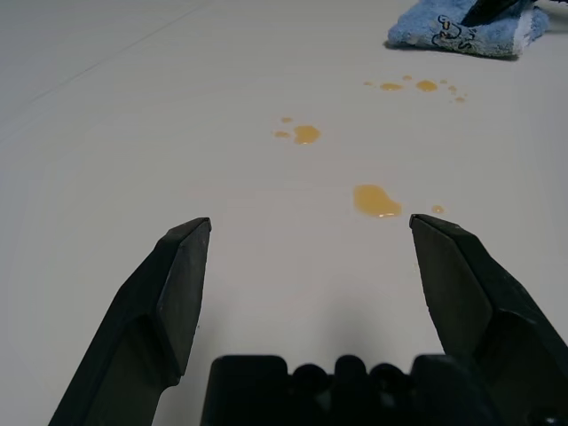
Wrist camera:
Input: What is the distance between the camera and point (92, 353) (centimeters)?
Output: That's 6.8 centimeters.
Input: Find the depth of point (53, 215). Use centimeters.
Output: Estimated at 25.2 centimeters.
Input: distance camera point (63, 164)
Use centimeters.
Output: Its depth is about 29.5 centimeters.
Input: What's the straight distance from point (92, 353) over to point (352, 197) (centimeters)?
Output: 21.1 centimeters or so.
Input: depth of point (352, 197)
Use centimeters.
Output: It's 25.6 centimeters away.
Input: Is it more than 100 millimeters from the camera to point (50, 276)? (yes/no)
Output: yes
